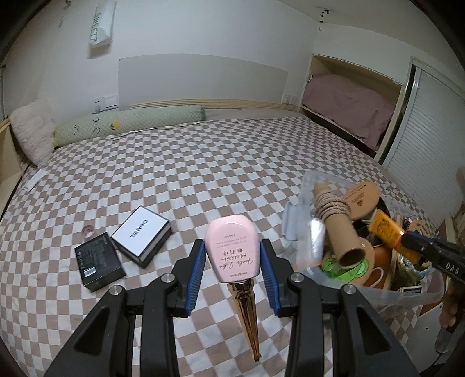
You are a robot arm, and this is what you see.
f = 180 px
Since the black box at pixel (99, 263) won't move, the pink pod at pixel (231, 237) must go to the left in the image to meet it.
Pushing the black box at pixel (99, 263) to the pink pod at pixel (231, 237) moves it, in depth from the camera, closer
